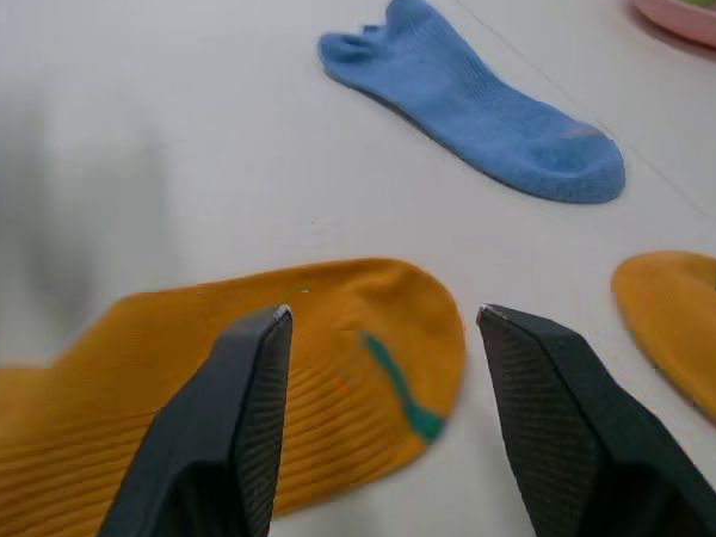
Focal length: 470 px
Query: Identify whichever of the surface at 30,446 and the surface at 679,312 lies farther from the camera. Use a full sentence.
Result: Of the surface at 30,446 and the surface at 679,312, the one with the larger depth is the surface at 679,312.
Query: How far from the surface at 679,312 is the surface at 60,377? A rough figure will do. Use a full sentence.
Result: The 3D distance between the surface at 60,377 and the surface at 679,312 comes to 215 mm.
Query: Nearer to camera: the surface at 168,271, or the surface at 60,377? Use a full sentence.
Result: Between the surface at 60,377 and the surface at 168,271, the nearer to the camera turns out to be the surface at 60,377.
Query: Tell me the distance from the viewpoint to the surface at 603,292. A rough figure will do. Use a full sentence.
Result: By my estimate, the surface at 603,292 is 190 mm from the camera.
